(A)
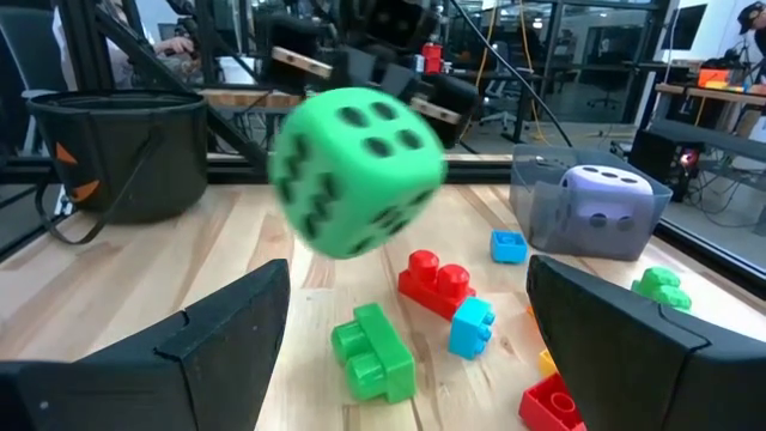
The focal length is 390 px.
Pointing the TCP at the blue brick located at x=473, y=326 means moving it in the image down.
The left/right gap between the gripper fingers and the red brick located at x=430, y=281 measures 0.033 m right.
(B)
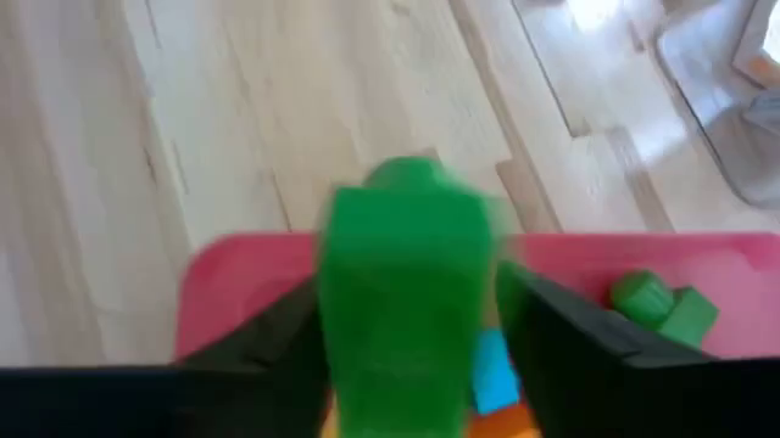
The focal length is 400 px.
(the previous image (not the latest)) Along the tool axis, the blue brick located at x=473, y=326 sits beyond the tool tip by 0.133 m.
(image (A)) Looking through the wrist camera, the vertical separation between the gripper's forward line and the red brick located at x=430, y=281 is 0.122 m down.
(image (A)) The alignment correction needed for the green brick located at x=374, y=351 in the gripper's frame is 0.015 m left and 0.117 m down.
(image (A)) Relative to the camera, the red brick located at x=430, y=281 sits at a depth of 0.342 m.
